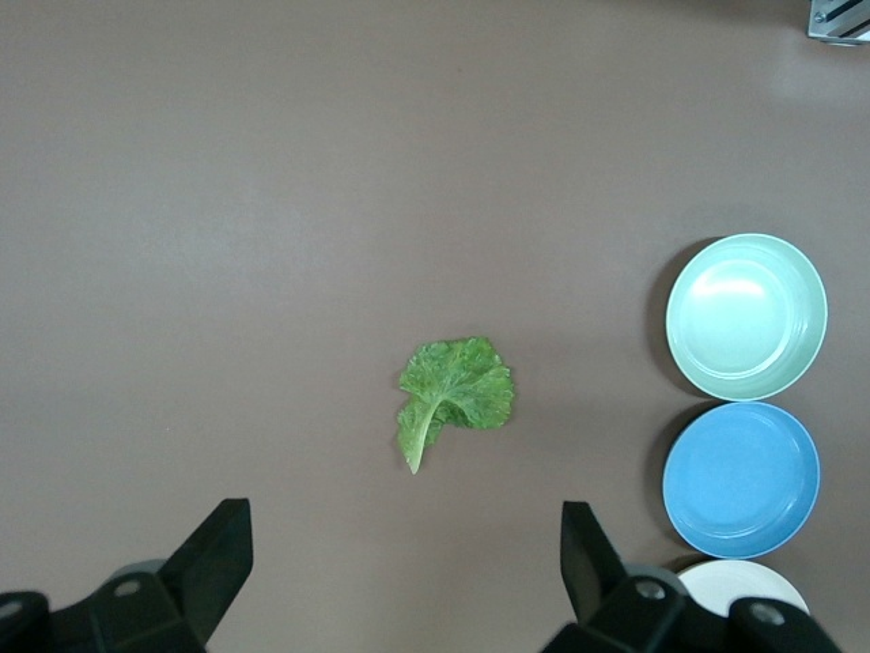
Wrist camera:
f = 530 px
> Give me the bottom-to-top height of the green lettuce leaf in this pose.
about 2.8 cm
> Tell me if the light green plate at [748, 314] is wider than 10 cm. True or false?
true
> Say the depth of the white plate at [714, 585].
about 65.7 cm
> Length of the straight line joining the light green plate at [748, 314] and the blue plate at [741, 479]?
about 20.7 cm
